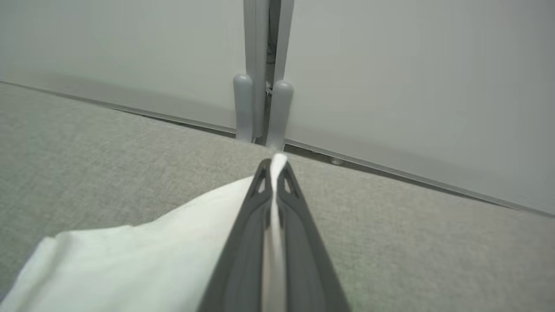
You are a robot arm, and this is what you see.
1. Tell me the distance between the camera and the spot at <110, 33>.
approx. 37.2 centimeters
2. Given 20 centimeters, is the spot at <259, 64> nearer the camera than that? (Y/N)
N
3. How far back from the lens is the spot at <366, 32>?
approx. 29.7 centimeters
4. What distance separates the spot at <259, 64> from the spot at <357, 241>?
approx. 30.9 centimeters
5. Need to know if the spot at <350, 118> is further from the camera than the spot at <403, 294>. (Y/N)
Y
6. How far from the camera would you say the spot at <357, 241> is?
approx. 13.5 centimeters
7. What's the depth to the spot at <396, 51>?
approx. 30.7 centimeters
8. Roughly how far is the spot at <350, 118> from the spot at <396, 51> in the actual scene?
approx. 13.0 centimeters
